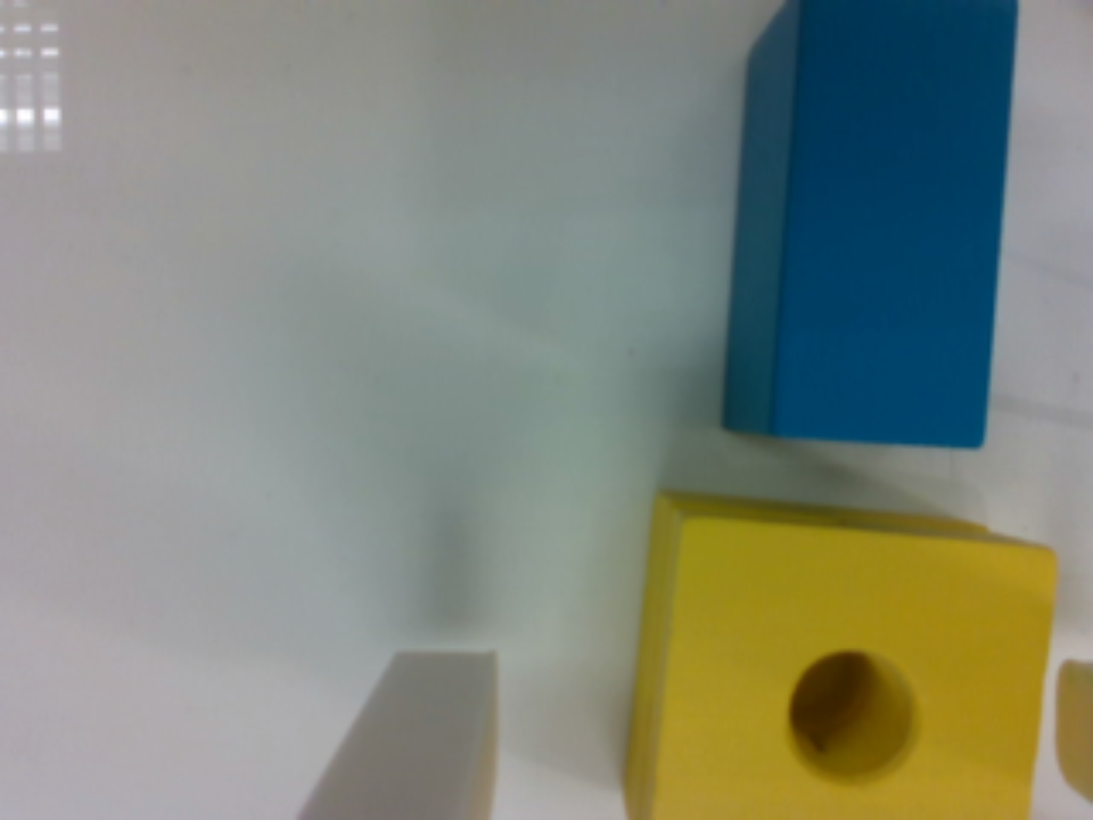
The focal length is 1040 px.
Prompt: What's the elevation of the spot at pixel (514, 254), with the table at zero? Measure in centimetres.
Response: Measured up from the table, the spot at pixel (514, 254) is at 0 cm.

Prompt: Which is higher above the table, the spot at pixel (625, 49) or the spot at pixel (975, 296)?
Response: Of the spot at pixel (625, 49) and the spot at pixel (975, 296), the spot at pixel (975, 296) is higher.

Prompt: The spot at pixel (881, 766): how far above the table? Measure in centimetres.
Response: Measured up from the table, the spot at pixel (881, 766) is at 3 cm.

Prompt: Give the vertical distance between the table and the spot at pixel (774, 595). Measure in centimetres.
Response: Measured up from the table, the spot at pixel (774, 595) is at 3 cm.

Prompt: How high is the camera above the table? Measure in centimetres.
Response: The camera is 17 cm above the table.

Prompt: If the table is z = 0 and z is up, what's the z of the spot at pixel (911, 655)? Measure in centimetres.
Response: The spot at pixel (911, 655) is 3 cm above the table.

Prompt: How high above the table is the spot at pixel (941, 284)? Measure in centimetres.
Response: Relative to the table, the height of the spot at pixel (941, 284) is 3 cm.

